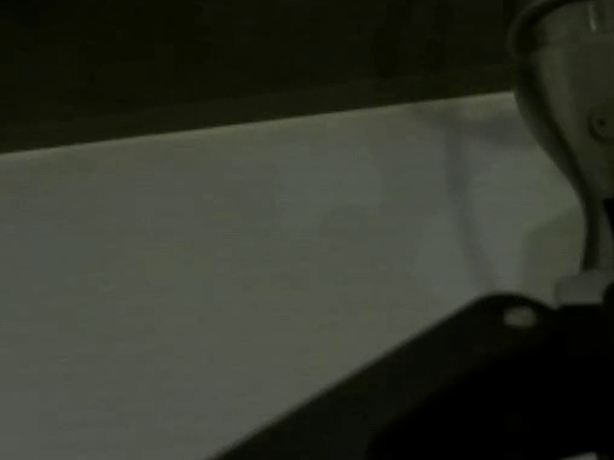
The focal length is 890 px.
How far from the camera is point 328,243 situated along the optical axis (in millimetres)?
360

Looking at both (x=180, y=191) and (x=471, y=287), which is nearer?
(x=471, y=287)

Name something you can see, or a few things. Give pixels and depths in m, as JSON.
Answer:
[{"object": "handle", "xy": [606, 99], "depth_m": 0.206}]

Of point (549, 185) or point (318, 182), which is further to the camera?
point (318, 182)

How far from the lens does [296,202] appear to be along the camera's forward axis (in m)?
0.366

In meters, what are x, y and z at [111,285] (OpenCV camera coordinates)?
(-0.077, 0.022, 0.386)

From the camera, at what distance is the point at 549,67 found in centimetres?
21.8

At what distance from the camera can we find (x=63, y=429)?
382 millimetres

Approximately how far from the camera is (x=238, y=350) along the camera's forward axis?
36.5 cm

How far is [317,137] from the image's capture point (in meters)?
0.368

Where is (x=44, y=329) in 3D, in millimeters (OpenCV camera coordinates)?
(-103, 39, 392)

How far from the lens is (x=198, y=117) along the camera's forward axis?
1.249 feet

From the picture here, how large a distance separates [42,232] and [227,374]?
0.102 m

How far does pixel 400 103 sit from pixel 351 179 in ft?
0.121

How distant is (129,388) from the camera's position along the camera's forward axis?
0.377 meters

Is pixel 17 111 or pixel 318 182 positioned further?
pixel 17 111

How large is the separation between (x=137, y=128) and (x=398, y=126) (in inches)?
4.34
